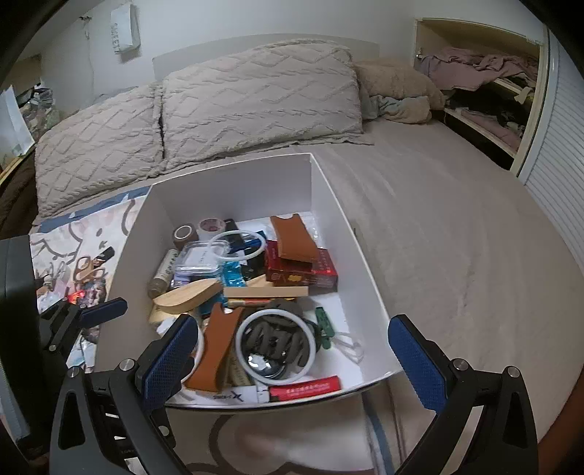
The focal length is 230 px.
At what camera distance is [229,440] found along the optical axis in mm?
172

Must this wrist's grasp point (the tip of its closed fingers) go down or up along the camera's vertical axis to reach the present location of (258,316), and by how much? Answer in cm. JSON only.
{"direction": "down", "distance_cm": 2.8}

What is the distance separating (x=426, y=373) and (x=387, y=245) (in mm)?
313

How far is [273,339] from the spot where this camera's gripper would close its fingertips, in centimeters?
10.0

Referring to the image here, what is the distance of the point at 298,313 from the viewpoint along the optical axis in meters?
0.229

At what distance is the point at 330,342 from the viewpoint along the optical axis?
250 millimetres

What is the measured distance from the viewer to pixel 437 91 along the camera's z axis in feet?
2.271

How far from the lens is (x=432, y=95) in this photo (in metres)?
0.697

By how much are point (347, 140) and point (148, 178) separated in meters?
0.628

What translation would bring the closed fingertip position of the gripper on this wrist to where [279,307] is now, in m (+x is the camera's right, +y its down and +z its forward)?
(-0.017, 0.021, 0.103)

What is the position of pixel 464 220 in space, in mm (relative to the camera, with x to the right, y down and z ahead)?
(370, -70, 385)

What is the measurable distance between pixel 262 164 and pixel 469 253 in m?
0.397

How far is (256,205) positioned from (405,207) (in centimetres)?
29.6

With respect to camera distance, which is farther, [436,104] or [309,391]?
[436,104]

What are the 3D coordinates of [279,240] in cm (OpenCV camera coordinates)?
(-1.9, -1.5, 28.2)

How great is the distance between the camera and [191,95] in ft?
1.754

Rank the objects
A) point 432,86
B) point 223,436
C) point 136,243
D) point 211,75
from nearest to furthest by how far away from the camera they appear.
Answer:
1. point 223,436
2. point 136,243
3. point 211,75
4. point 432,86

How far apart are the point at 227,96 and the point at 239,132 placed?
13.8 centimetres

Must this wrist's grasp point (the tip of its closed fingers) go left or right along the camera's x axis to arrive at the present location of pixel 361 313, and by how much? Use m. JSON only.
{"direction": "right", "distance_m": 0.063}

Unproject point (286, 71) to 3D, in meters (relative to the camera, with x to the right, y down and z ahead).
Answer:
(-0.025, -0.564, 0.539)

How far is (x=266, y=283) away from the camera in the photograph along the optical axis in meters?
0.278

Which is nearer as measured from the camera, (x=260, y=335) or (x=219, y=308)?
(x=260, y=335)

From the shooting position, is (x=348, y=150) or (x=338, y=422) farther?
(x=348, y=150)

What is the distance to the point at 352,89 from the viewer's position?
1.914 feet

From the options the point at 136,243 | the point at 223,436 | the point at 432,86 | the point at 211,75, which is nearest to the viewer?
the point at 223,436

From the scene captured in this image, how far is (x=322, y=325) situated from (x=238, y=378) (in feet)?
0.363

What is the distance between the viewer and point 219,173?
0.313 metres
